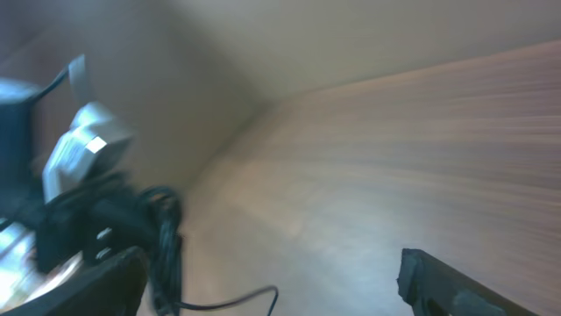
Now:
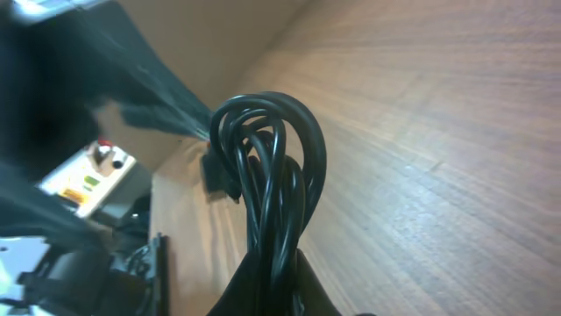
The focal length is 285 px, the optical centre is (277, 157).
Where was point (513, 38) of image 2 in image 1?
[372, 159]
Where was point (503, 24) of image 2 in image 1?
[368, 148]
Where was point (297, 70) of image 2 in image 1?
[245, 172]
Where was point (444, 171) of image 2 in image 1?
[332, 251]
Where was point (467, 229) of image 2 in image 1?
[342, 292]
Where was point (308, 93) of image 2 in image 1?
[251, 192]
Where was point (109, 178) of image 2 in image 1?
[51, 279]
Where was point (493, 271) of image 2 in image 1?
out of view
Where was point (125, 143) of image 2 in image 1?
hidden
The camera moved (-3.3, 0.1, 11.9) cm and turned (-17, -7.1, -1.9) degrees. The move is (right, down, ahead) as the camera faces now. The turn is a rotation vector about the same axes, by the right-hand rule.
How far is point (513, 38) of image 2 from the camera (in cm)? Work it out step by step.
Same point in image 1: (372, 159)
Lens distortion: small
Without the rotation = (372, 159) rotated by (17, 7.1, 1.9) degrees = (420, 74)
Disparity in x = 420 - 513 = -93 px
Pixels from centre = 420 - 277 = 143 px
Depth = (focal length * move right - pixels from centre * move ahead) / disparity = (285 * (-3.3) - 143 * 11.9) / (-93) = (-940.5 - 1701.7) / (-93) = -2642.2 / (-93) = 28.4 cm
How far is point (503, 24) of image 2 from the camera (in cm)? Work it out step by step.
Same point in image 1: (368, 148)
Lens distortion: small
Without the rotation = (368, 148) rotated by (17, 7.1, 1.9) degrees = (417, 61)
Disparity in x = 417 - 503 = -86 px
Pixels from centre = 417 - 277 = 140 px
Depth = (focal length * move right - pixels from centre * move ahead) / disparity = (285 * (-3.3) - 140 * 11.9) / (-86) = (-940.5 - 1666) / (-86) = -2606.5 / (-86) = 30.3 cm
